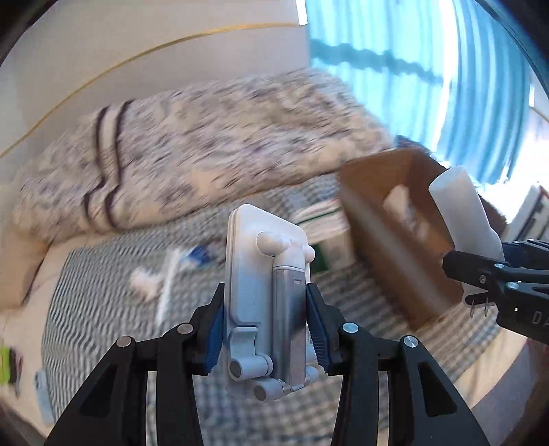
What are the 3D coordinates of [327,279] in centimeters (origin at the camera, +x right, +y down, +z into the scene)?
(10.5, 7.6, 34.6)

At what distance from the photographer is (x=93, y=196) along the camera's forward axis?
0.47m

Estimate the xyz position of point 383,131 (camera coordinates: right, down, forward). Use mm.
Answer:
(361, -321, 525)

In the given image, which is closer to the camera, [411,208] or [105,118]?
[411,208]

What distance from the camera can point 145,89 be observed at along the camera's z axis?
0.83 meters

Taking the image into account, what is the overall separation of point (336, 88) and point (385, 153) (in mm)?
547

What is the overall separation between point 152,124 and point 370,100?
1.48 m

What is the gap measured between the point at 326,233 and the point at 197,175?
370 millimetres

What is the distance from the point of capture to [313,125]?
554mm

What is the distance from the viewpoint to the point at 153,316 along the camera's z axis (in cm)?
33.7

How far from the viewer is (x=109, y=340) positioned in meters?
0.30

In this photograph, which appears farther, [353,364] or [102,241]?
[102,241]

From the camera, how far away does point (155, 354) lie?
0.205 feet

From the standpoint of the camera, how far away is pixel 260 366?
3.45 inches

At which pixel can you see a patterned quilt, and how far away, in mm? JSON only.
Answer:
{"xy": [206, 144], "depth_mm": 587}

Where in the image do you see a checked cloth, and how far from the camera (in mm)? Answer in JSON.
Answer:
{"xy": [103, 309], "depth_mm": 349}

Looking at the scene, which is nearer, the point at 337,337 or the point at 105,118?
the point at 337,337

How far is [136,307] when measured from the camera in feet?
1.16

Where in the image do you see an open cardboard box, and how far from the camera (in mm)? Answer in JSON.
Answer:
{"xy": [395, 223], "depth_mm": 236}

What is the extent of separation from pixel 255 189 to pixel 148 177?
33.7 cm
